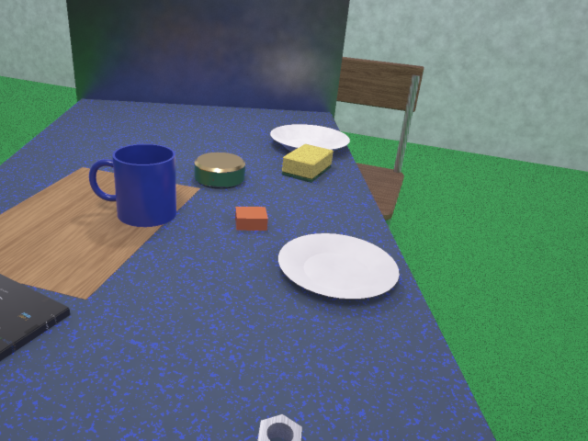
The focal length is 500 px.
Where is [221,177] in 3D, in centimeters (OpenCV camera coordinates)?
(-11.6, -6.9, 79.7)

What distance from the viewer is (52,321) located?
479 mm

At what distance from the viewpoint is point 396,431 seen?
0.417 metres

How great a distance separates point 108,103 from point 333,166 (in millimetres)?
618

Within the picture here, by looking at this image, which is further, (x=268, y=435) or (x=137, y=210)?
(x=137, y=210)

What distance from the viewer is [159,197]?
663mm

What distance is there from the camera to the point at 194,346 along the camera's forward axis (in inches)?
18.82

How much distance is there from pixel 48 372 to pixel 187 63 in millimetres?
929

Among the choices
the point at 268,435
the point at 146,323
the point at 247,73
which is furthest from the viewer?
the point at 247,73

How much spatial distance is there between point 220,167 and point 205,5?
0.545 meters

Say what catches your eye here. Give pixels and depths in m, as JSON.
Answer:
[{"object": "plate", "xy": [338, 265], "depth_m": 0.627}, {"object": "can", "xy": [220, 170], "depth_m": 0.793}, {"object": "sponge", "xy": [307, 163], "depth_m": 0.854}]

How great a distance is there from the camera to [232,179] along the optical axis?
31.76 inches

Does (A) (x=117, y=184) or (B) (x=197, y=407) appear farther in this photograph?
(A) (x=117, y=184)

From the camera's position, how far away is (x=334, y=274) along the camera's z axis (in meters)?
0.609

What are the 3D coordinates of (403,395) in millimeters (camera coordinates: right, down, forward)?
(97, 155, 453)

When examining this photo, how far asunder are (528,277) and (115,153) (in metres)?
2.034

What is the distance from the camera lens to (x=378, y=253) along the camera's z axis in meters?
0.646

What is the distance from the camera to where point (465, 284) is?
2139 mm
